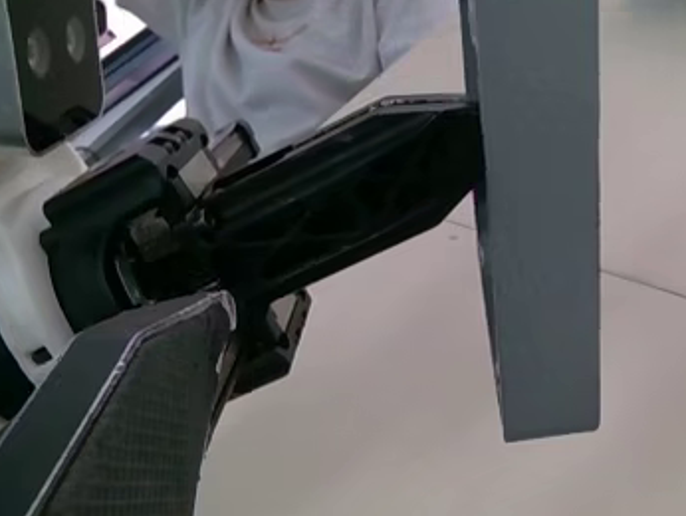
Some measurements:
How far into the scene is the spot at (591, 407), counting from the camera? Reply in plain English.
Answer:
I'd say 15.1 centimetres.
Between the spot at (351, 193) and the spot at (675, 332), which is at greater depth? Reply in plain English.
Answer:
The spot at (675, 332) is the more distant one.
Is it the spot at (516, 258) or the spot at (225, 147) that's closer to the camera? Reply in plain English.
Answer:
The spot at (516, 258).
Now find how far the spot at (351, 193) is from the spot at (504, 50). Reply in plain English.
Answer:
Somewhere around 4.1 centimetres.
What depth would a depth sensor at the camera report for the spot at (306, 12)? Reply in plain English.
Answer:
94.3 centimetres, roughly.
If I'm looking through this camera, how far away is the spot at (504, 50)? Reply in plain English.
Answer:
It's about 12.9 centimetres away.
